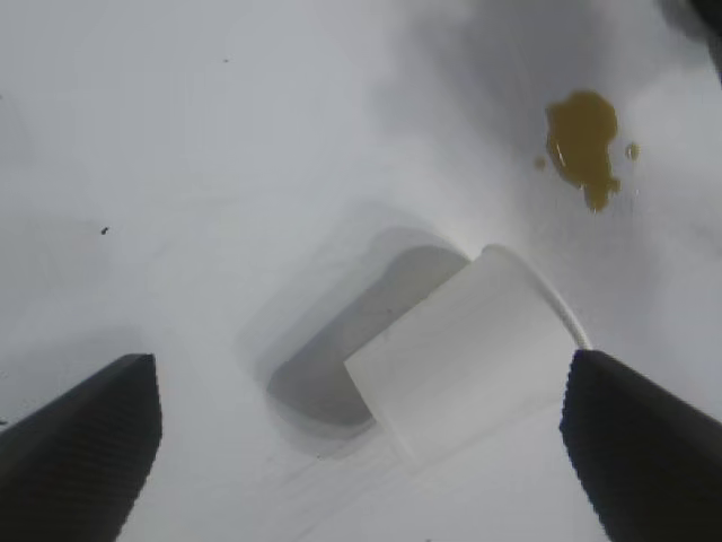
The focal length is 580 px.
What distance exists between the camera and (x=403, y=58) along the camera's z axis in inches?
9.74

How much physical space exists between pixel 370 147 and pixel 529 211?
0.281 feet

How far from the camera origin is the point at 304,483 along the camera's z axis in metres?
0.250

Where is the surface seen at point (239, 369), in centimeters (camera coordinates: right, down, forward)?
(-5.2, 4.6, 23.6)

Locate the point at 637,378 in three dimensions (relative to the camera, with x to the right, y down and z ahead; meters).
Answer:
(0.049, 0.022, 0.106)

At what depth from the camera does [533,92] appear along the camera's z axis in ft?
0.892

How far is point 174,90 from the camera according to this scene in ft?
0.711

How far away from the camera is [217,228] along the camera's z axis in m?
0.227

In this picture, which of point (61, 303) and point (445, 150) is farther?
point (445, 150)

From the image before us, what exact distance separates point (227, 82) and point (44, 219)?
8.2 centimetres

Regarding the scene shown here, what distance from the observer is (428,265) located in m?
0.262

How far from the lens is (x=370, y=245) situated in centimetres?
25.1

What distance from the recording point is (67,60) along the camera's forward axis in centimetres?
20.4

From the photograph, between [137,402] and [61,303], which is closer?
[137,402]

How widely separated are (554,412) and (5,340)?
0.243m

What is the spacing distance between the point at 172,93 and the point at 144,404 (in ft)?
0.454

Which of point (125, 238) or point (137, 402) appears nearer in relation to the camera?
point (137, 402)
